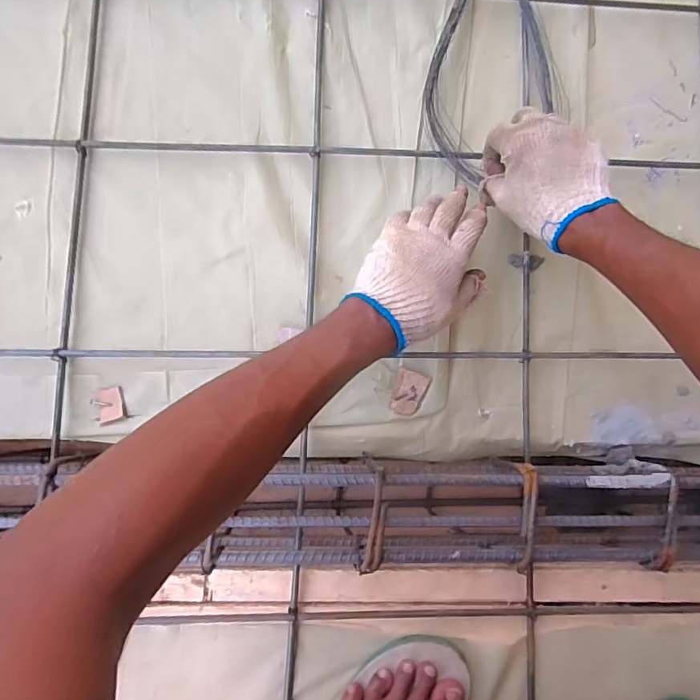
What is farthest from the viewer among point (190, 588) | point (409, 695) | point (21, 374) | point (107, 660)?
point (21, 374)

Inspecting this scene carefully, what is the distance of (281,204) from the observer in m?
0.555

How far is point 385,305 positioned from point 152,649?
40.6 centimetres

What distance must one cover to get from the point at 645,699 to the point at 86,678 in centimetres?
52.4

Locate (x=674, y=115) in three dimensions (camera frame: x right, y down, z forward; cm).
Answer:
(37.5, -26.9, 52.9)

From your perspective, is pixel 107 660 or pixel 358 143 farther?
pixel 358 143

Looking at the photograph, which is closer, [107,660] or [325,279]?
[107,660]

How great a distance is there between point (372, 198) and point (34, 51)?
400mm

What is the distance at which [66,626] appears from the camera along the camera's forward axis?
208 mm

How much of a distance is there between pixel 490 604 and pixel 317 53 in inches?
24.59

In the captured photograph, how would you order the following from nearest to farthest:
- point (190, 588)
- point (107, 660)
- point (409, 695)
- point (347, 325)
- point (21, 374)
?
point (107, 660) < point (347, 325) < point (409, 695) < point (190, 588) < point (21, 374)

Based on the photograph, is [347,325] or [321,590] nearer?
[347,325]

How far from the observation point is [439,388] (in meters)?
0.526

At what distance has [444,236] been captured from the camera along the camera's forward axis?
0.444 m

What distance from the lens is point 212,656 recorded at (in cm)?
49.1

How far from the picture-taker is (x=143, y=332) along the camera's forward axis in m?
0.550

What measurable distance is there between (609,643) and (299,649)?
0.314 meters

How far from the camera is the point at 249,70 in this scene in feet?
1.886

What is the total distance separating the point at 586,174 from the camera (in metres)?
0.400

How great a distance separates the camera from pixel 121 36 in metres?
0.589

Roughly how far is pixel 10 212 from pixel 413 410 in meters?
0.479

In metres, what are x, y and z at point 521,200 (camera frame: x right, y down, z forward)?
(0.155, -0.133, 0.424)

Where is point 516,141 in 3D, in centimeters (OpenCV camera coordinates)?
(15.0, -18.4, 42.2)
